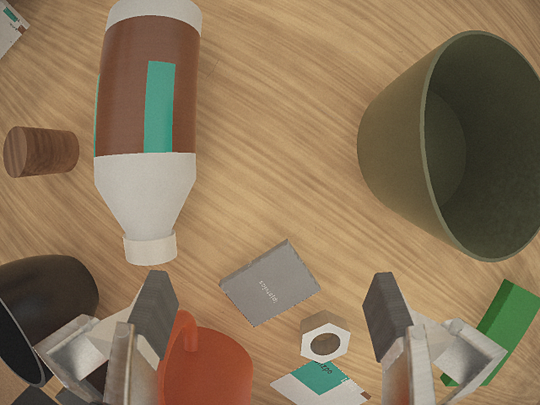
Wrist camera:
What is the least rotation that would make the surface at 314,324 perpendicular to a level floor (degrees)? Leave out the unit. 1
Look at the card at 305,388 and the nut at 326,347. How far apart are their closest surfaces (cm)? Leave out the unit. 0.7
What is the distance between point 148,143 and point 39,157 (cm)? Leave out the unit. 9.1
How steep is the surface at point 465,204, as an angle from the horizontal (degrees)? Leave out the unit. 86
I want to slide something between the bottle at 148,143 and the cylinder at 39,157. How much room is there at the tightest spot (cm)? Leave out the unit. 4.6
